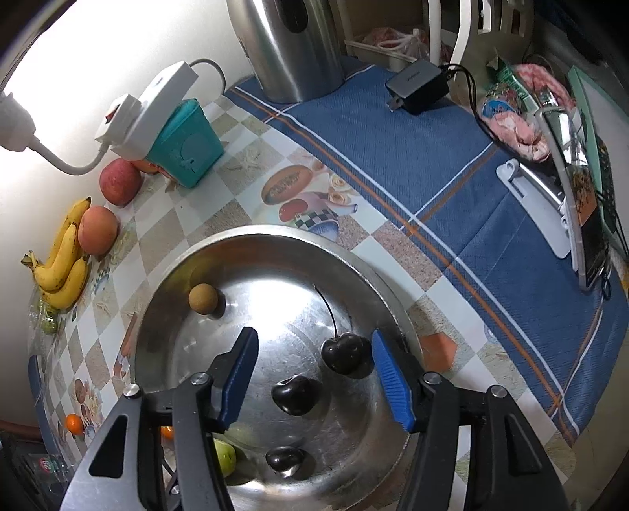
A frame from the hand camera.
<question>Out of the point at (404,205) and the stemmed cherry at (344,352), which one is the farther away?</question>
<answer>The point at (404,205).</answer>
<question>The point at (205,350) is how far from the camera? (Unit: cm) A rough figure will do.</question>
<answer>18 cm.</answer>
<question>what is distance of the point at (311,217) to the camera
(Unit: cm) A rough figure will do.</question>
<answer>20 cm.</answer>
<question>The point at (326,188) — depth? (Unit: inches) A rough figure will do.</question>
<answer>8 in.</answer>
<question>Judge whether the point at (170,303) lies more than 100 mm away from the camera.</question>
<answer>Yep.</answer>
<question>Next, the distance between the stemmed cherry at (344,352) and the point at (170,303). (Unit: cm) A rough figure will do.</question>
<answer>15 cm.</answer>
